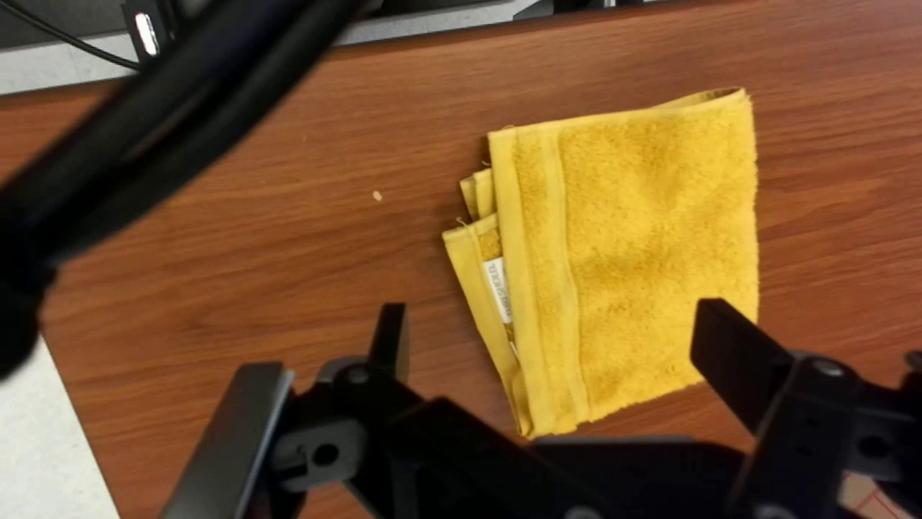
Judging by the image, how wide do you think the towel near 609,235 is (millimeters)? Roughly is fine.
Close to 200mm.
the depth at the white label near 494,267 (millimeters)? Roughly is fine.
321mm, roughly.
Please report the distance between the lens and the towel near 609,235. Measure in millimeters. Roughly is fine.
It's about 331mm away.
